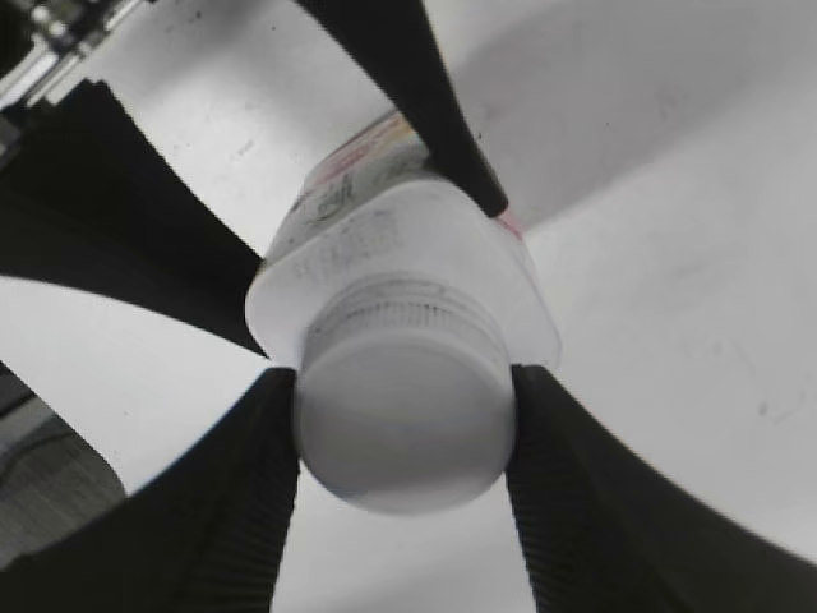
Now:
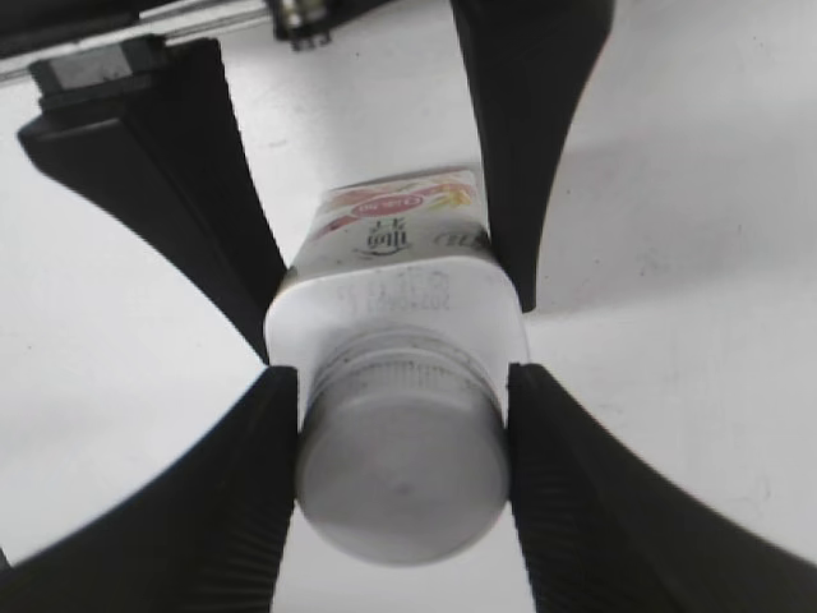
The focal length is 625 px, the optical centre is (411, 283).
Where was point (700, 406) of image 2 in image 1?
[789, 230]
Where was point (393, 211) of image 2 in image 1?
[347, 167]
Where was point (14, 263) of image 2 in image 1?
[85, 350]
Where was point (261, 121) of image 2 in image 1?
[221, 134]
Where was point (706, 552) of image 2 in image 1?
on the gripper
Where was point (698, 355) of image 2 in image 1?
[764, 176]
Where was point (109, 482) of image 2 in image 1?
hidden
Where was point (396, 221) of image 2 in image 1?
[346, 177]
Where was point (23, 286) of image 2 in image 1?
[102, 367]
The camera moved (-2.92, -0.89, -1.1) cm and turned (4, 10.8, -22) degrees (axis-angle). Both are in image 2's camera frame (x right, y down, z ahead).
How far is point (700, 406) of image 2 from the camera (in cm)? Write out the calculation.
In image 1: (789, 230)
Lens distortion: small
Corrected for the turn = (789, 230) rotated by (-4, -10.8, 22) degrees = (632, 388)
Shift in x = 632 − 700 = -68 px
Pixels from centre = 632 − 411 = 221 px
Depth = (focal length × move right − pixels from centre × move ahead) ÷ shift = (625 × (-2.92) − 221 × (-1.1)) ÷ (-68) = (-1825 − (-243.1)) ÷ (-68) = -1581.9 ÷ (-68) = 23.3 cm
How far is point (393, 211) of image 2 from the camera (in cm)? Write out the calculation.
In image 1: (347, 167)
Lens distortion: small
Corrected for the turn = (347, 167) rotated by (-4, -10.8, 22) degrees = (270, 169)
Shift in x = 270 − 393 = -123 px
Pixels from centre = 270 − 411 = -141 px
Depth = (focal length × move right − pixels from centre × move ahead) ÷ shift = (625 × (-2.92) − (-141) × (-1.1)) ÷ (-123) = (-1825 − 155.1) ÷ (-123) = -1980.1 ÷ (-123) = 16.1 cm
